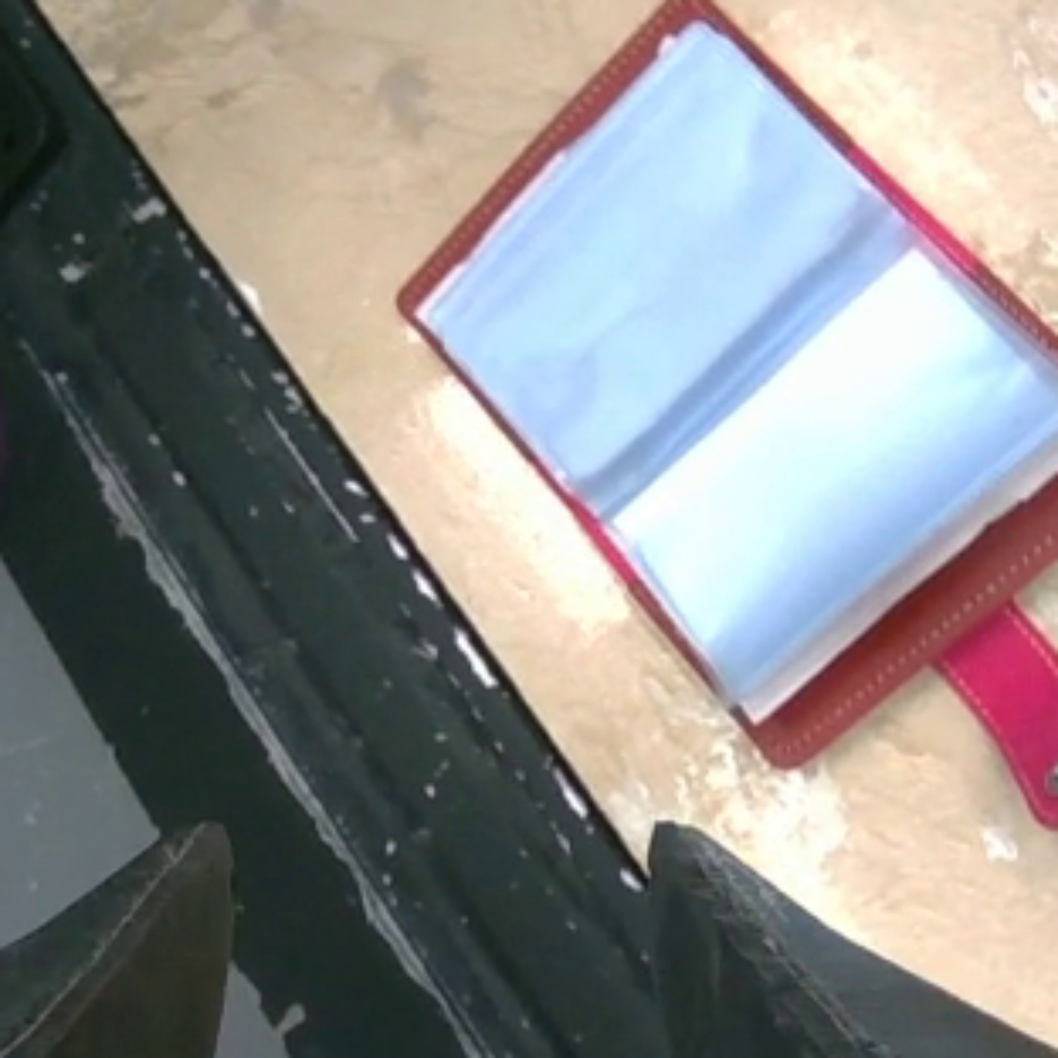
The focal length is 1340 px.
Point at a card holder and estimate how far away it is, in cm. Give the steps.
Location: (693, 269)
Endpoints: (533, 144), (991, 626)
Span in the image = sqrt((991 - 533)^2 + (626 - 144)^2) = 665 px
Physical span ≈ 16.0 cm
Depth = focal length * physical span / span in the image = 1340 * 16.0 / 665 = 32.2 cm
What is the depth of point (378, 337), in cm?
35.6
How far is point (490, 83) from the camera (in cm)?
33.9
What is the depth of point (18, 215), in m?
0.41
